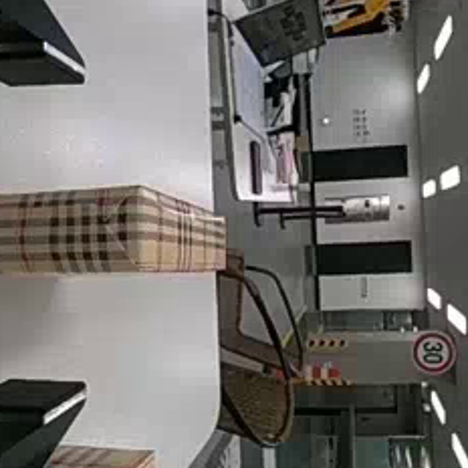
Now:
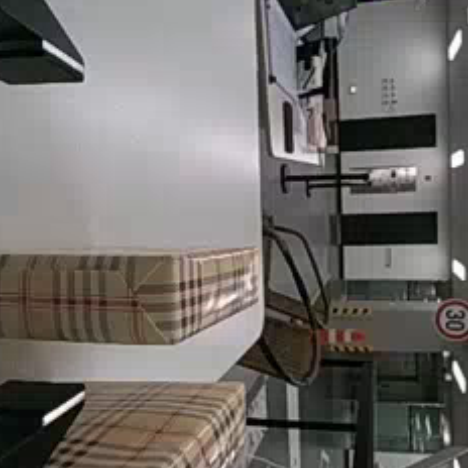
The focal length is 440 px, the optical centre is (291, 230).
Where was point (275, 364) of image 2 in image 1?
[243, 425]
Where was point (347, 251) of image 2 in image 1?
[323, 281]
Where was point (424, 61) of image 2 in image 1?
[394, 94]
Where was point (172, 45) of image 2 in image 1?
[86, 95]
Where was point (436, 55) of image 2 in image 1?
[405, 88]
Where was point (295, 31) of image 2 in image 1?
[263, 67]
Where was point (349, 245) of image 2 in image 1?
[325, 275]
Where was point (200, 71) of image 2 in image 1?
[131, 124]
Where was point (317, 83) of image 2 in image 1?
[286, 120]
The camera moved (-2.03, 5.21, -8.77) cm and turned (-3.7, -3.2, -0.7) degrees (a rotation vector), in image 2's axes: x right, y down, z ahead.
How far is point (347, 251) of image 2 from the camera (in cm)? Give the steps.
Match in image 1: (323, 281)
Lens distortion: small
With the camera's turn undone = (323, 281) rotated by (3.7, 3.2, 0.7) degrees = (347, 253)
Shift in y = 253 - 251 = 2 px, too small to triangulate
Depth by eye ≈ 1048.7 cm
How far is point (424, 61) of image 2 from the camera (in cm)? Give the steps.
Match in image 1: (394, 94)
Lens distortion: small
With the camera's turn undone = (394, 94) rotated by (3.7, 3.2, 0.7) degrees = (425, 61)
Shift in x = 425 - 424 = 1 px, too small to triangulate
Depth by eye ≈ 955.9 cm
